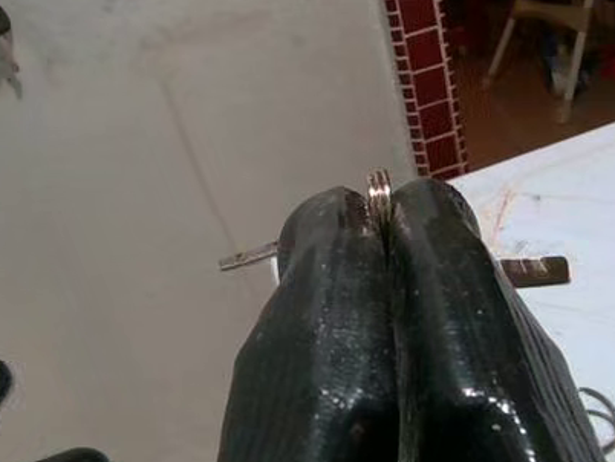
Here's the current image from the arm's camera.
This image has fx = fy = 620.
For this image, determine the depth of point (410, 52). About 767 mm
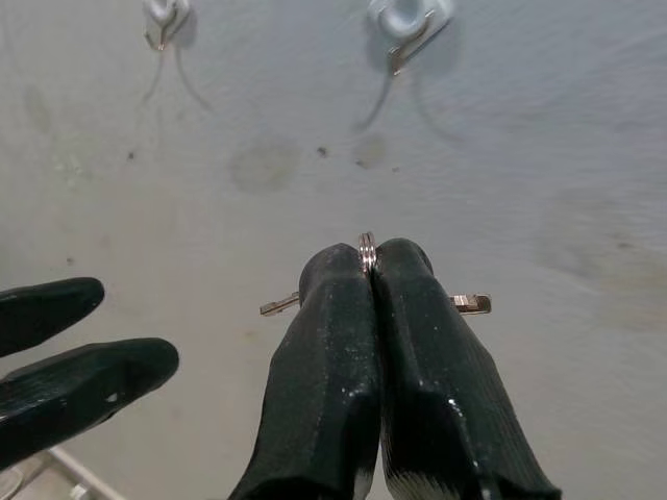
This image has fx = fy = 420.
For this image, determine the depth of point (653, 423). About 269 mm
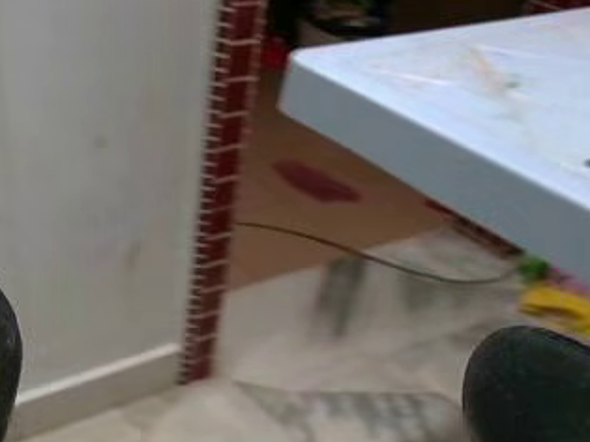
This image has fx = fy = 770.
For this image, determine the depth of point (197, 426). About 1179 mm
